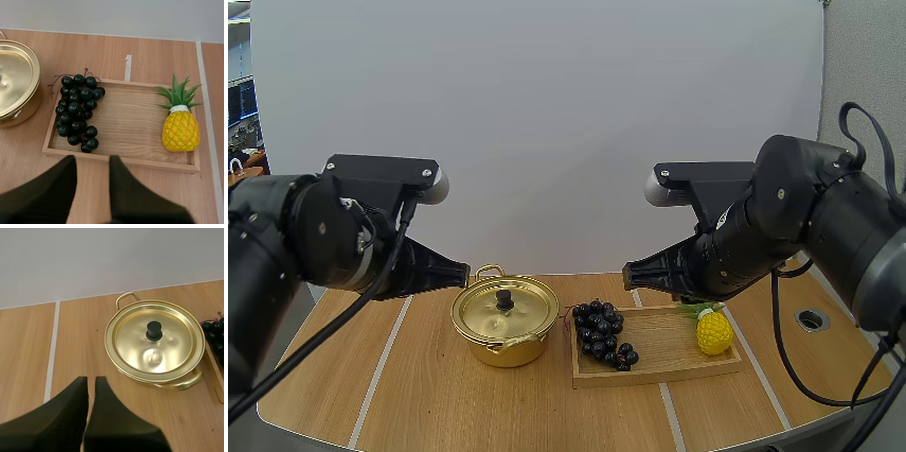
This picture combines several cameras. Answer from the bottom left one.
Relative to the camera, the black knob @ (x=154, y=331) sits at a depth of 0.29 meters.
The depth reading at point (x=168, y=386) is 0.27 meters.
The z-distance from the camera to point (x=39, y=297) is 0.49 meters.
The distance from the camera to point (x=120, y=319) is 0.35 meters.
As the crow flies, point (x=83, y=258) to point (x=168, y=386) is 0.32 meters.
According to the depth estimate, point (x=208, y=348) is 0.35 meters from the camera.
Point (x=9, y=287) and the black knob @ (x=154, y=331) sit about 0.38 meters from each other.
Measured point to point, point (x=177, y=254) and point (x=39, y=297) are 0.36 meters apart.
